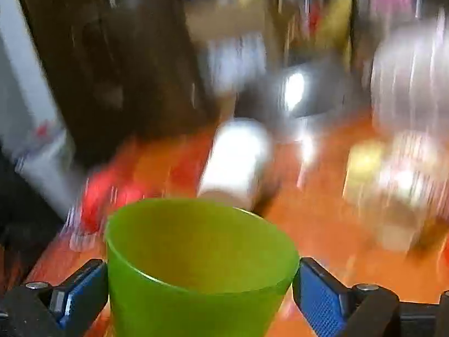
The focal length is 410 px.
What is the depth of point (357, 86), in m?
0.565
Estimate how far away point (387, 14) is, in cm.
67.4
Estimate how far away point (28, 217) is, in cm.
106.6
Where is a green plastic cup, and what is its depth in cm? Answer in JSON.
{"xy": [201, 274], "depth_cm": 16.1}
